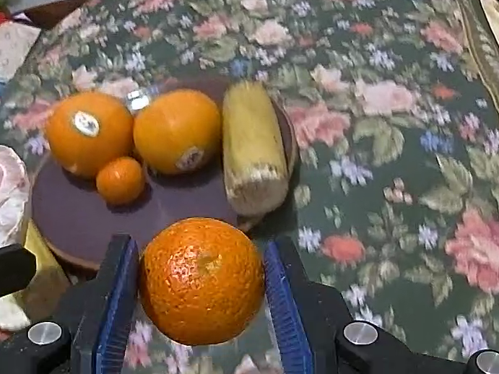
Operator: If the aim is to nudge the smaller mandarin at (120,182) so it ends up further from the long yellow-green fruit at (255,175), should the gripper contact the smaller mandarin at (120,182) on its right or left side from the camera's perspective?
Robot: right
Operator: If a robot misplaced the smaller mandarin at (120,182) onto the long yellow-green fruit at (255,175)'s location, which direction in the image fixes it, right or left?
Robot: left
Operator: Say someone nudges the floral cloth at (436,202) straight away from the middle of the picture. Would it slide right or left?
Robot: right
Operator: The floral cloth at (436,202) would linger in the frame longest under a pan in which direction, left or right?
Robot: right
